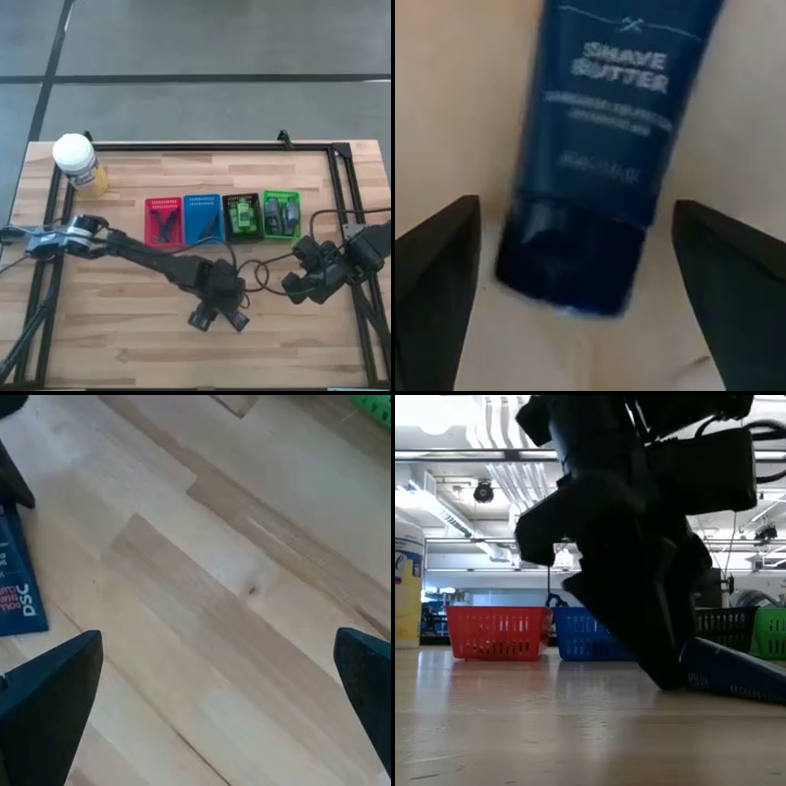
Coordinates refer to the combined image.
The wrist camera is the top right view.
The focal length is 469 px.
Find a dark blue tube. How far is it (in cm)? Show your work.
Pixel: (627, 88)
Edge pixels: (536, 52), (687, 102)
Size in pixels = √((687 - 536)² + (102 - 52)²) = 159 px
Physical size ≈ 3.2 cm
Depth = focal length × physical size / size in pixels = 469 × 3.2 / 159 = 9.4 cm
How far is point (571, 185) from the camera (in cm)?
8.8
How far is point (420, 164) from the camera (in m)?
0.112
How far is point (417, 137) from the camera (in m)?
0.112
